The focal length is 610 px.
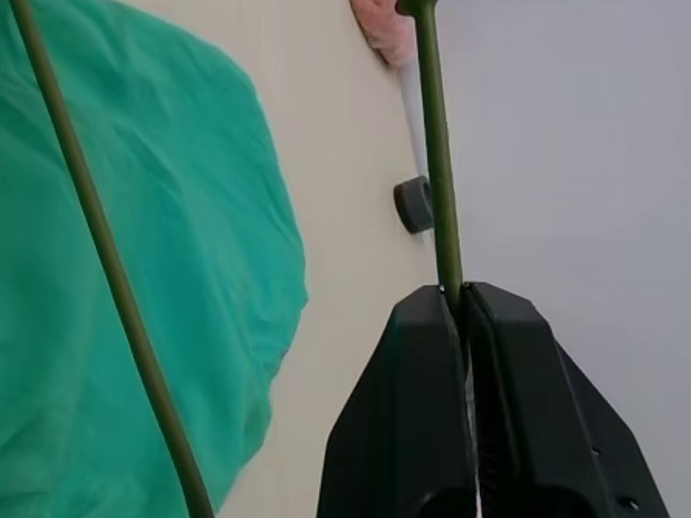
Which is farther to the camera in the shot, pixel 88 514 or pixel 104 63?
pixel 104 63

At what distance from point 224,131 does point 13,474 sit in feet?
0.80

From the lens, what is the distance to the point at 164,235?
28.7 cm

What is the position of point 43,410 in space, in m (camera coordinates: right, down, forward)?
(-0.100, 0.051, 0.211)

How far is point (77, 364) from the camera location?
0.738 ft

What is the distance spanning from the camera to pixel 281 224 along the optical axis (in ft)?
1.37

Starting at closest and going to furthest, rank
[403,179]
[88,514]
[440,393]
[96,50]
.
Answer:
[440,393] < [88,514] < [96,50] < [403,179]

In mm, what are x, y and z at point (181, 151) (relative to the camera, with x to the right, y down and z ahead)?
(-90, -60, 342)

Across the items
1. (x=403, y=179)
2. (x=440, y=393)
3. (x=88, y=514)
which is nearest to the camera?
(x=440, y=393)

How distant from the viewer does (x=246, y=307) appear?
1.125 ft

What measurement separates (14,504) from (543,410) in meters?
0.19

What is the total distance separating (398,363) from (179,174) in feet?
0.90

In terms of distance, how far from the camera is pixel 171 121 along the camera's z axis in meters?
0.34

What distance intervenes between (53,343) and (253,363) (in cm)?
12.6

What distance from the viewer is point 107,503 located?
22.4 cm

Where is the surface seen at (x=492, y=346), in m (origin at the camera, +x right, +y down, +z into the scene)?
(0.018, 0.011, 0.075)

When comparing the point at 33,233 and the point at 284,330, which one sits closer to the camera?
the point at 33,233

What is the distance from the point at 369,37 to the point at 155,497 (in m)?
0.70

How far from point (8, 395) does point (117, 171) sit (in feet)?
0.37

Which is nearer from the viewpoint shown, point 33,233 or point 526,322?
point 526,322

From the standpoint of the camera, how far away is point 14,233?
223 mm

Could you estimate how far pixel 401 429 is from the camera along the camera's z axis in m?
0.06

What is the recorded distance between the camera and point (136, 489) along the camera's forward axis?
0.23 metres
